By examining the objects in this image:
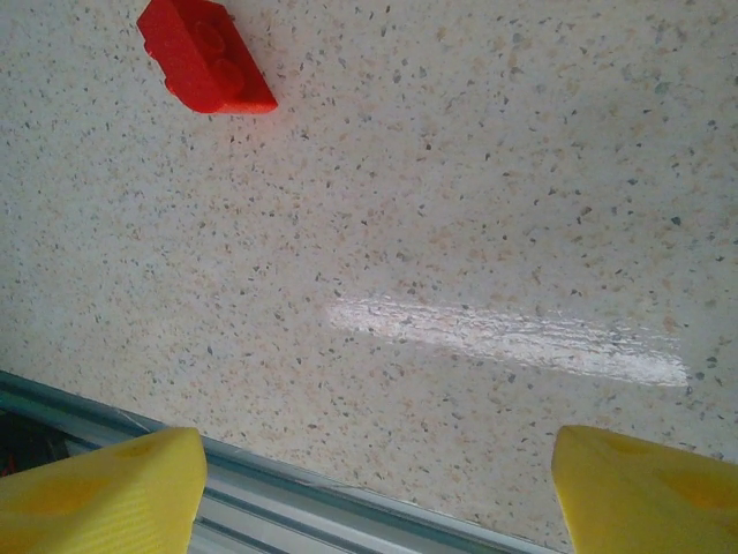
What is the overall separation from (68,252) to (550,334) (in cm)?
29.1

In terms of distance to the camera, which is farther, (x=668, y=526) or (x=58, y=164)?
(x=58, y=164)

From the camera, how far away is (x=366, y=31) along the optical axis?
6.45 inches

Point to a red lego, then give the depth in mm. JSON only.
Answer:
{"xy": [205, 59], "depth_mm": 164}

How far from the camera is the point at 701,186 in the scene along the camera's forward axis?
134 mm

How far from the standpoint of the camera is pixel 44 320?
0.33 m

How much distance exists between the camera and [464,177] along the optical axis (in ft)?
0.54

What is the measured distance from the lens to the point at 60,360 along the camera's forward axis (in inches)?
13.19

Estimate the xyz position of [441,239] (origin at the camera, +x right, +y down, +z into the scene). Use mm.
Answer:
(27, -16, 175)

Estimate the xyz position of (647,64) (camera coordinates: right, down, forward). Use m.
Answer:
(0.081, -0.064, 0.131)

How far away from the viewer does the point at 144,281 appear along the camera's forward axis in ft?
0.86

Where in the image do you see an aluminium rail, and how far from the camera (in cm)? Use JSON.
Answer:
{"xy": [290, 502], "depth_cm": 26.8}

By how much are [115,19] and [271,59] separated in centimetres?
9.3

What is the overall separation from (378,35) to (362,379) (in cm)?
14.4

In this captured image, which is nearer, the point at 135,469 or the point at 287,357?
the point at 135,469

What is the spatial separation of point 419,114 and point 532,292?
0.08 meters

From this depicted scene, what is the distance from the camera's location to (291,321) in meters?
0.22

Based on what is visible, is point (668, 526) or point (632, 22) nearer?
point (668, 526)

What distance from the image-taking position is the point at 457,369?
189mm
